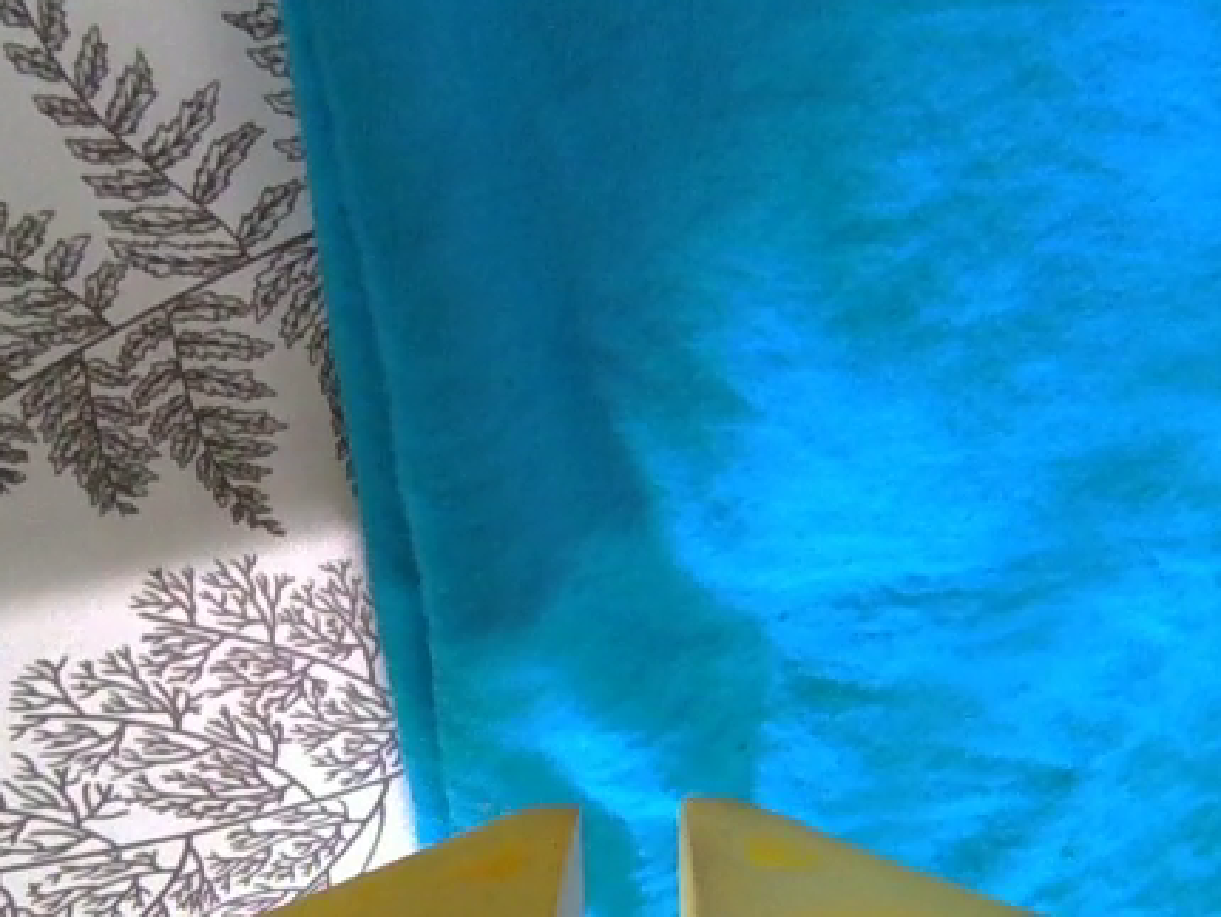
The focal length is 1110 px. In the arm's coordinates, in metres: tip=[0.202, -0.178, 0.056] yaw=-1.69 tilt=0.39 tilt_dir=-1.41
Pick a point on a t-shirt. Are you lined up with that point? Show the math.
T-shirt: pixel (915, 339)
Where the gripper would land: (503, 641)
Error right in the image: about 0.051 m
Error up in the image: about 0.032 m
Image right, in the arm's axes = (cos(yaw), sin(yaw)) = (cos(-1.69), sin(-1.69)) = (-0.119, -0.993)
Image up, in the arm's axes = (-sin(yaw), cos(yaw)) = (0.993, -0.119)
Move = error right * image right + error up * image up = 0.051 * (-0.119, -0.993) + 0.032 * (0.993, -0.119) = (0.026, -0.054) m
Goal = tip + move = (0.202, -0.178) + (0.026, -0.054) = (0.228, -0.232) m
Length of the move = sqrt(0.026^2 + (-0.054)^2) = 0.060 m
Lined up (within 0.02 m)? 0.060 >= 0.02, so no
